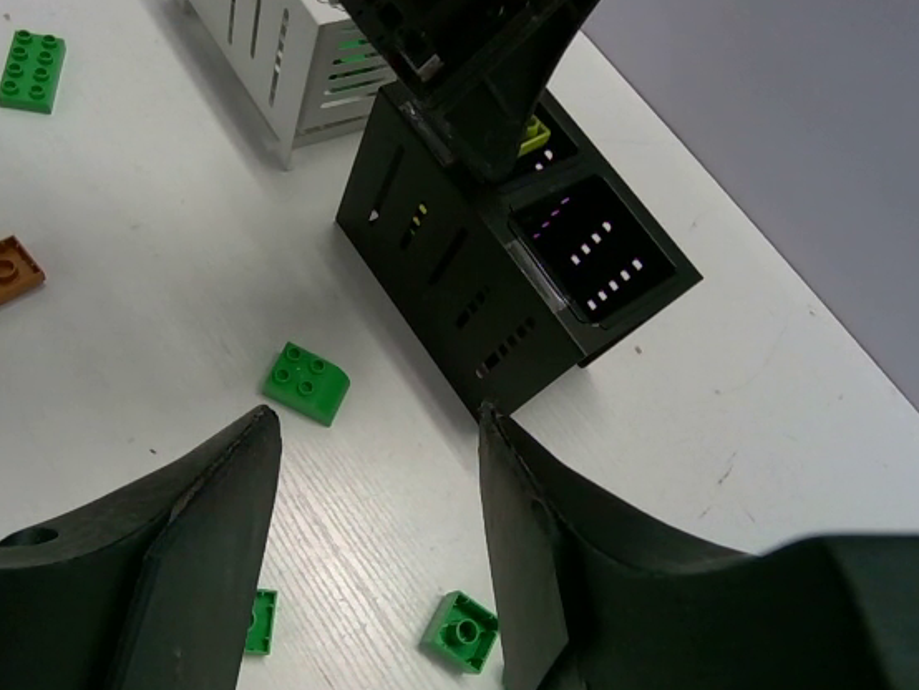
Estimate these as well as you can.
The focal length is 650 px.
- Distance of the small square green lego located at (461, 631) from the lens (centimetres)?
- It's roughly 36.3 cm from the lens.
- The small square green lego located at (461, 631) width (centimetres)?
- It measures about 3.7 cm.
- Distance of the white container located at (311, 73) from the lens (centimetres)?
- Around 40.3 cm.
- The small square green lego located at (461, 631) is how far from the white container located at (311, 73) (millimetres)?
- 344 mm or so.
